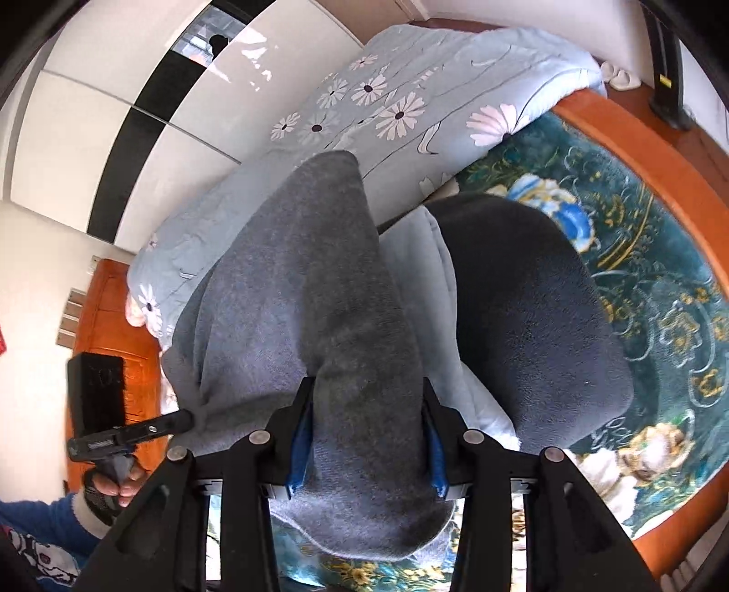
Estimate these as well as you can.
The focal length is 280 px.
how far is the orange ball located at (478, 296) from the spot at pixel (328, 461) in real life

I can't tell, because I don't see any orange ball.

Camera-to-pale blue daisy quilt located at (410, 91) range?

Roughly 52.7 cm.

